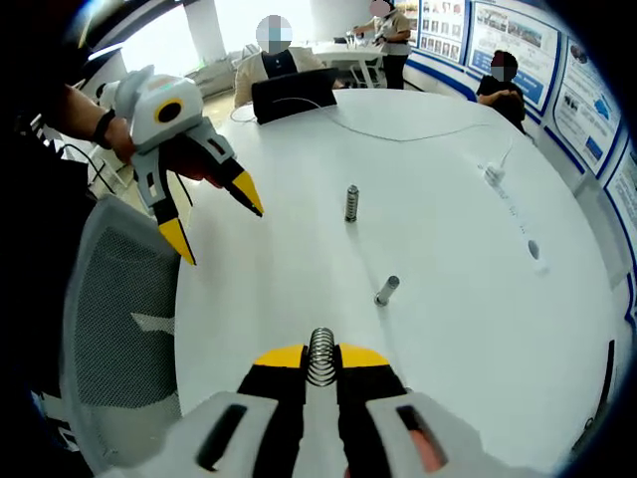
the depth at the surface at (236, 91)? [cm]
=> 82.7
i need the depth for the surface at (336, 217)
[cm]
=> 28.8
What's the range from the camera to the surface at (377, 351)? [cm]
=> 19.8
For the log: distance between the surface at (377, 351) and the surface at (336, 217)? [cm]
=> 18.0
